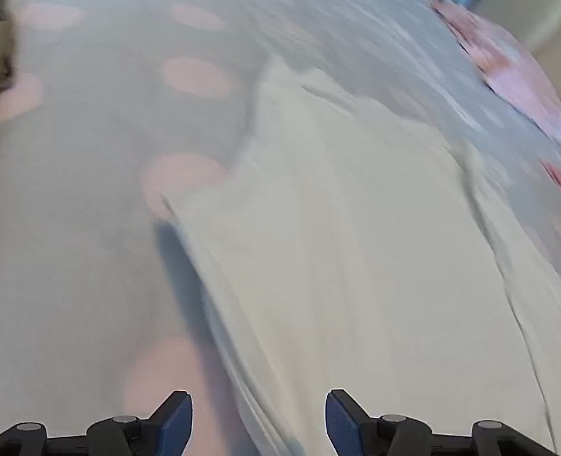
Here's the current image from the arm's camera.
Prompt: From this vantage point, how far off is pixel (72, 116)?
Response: Approximately 28.1 cm

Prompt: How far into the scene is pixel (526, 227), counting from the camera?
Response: Approximately 53.0 cm

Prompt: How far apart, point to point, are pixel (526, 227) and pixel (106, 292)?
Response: Approximately 53.0 cm

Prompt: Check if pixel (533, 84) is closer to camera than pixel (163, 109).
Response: No

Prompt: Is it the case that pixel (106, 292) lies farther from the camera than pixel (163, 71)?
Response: No

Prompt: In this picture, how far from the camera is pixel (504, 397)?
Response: Approximately 30.5 cm

